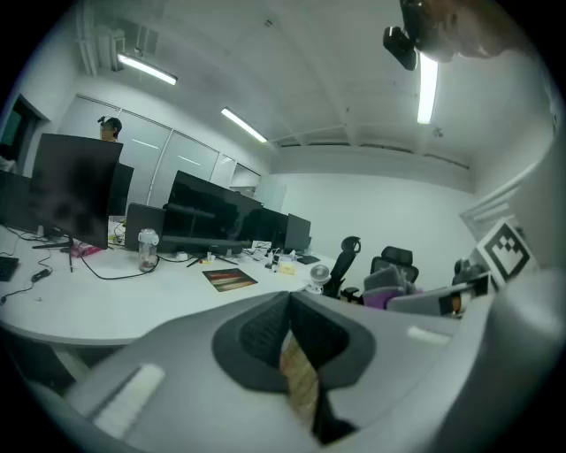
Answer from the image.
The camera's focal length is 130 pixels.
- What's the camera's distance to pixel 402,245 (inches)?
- 88 inches.
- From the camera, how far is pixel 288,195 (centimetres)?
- 384 centimetres.
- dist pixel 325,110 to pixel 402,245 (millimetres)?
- 3323 millimetres.
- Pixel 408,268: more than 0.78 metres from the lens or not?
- Yes.
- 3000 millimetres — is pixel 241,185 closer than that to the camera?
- No.
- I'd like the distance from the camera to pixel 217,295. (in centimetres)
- 48 centimetres.
